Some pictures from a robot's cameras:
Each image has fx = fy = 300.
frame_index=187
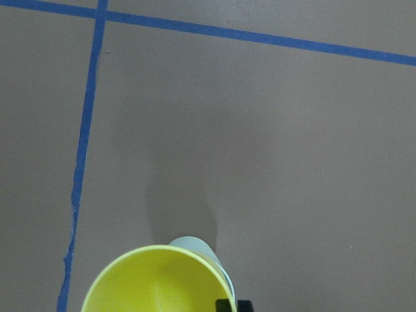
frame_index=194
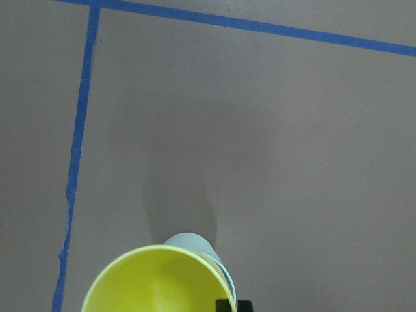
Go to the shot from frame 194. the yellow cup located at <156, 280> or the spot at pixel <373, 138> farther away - The spot at pixel <373, 138>
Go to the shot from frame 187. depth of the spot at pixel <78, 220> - 31.3 cm
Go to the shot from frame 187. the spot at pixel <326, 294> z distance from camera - 33.2 cm
